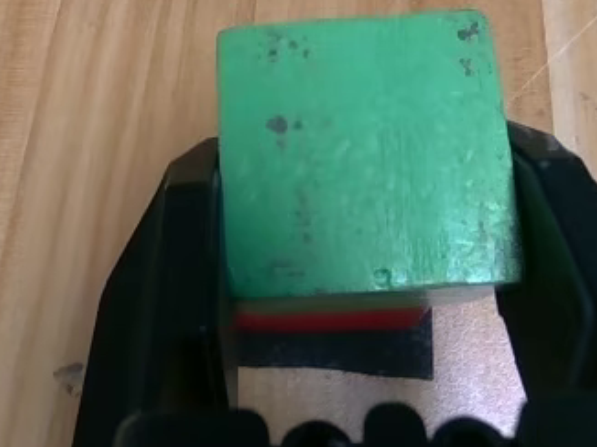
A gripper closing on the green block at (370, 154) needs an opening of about 0.040m.
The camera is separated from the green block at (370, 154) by 0.100m.
